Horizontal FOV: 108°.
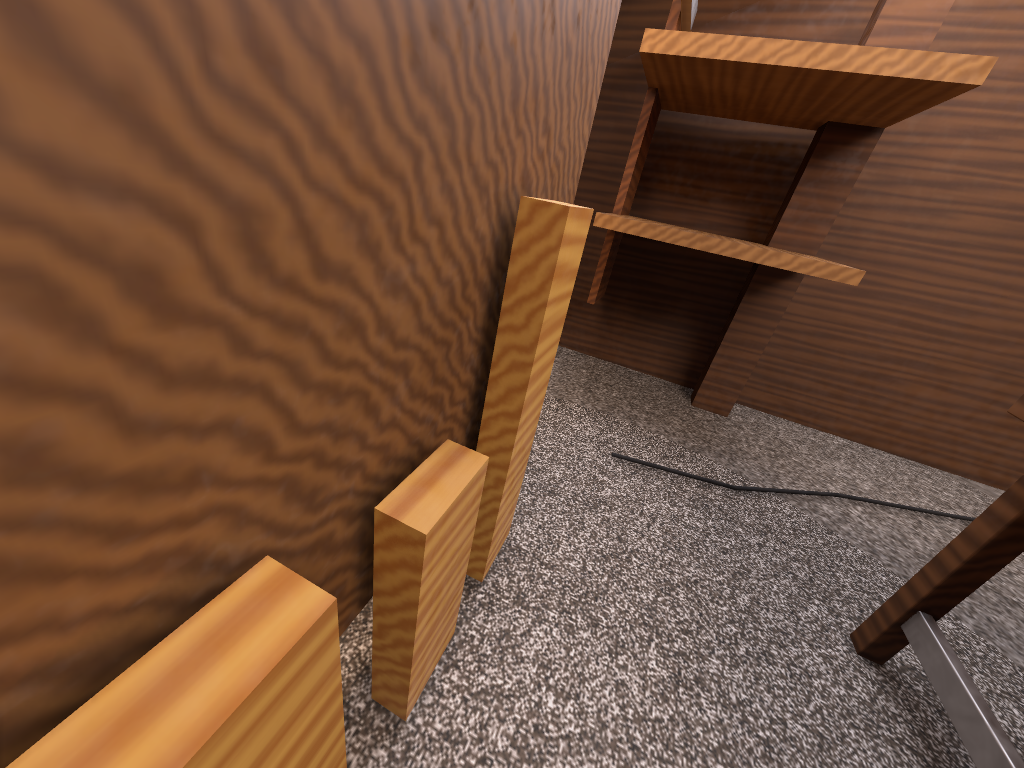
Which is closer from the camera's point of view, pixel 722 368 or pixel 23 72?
pixel 23 72

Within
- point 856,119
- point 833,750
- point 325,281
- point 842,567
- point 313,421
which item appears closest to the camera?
point 325,281

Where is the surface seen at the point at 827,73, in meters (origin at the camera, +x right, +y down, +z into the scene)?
(0.953, -0.938, 1.131)

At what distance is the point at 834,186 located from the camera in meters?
1.61

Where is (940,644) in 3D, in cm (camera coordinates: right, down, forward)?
(96.0, 58.3, 83.8)

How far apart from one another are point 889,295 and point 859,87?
1.16 metres

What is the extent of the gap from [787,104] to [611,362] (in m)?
1.50

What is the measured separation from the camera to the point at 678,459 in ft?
5.52

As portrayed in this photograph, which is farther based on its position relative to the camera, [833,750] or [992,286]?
[992,286]

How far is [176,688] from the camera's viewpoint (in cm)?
24.8

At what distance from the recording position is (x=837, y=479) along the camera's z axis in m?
1.78

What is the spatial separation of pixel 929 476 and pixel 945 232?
1.23 m

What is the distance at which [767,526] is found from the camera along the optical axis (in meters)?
1.40

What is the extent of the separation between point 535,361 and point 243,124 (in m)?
0.51

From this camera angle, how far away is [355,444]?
1.544 feet

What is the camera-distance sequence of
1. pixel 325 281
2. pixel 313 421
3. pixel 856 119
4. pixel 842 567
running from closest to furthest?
pixel 325 281 < pixel 313 421 < pixel 842 567 < pixel 856 119

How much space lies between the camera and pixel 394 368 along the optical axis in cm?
49.3

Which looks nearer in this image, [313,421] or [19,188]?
[19,188]

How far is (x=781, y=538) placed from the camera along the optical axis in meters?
1.36

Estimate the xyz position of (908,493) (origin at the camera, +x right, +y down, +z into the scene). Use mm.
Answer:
(1894, 523, 1788)

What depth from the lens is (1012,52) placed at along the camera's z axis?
4.804 ft

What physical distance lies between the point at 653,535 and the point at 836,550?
0.71 m

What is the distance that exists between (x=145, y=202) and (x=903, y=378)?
2.88 m
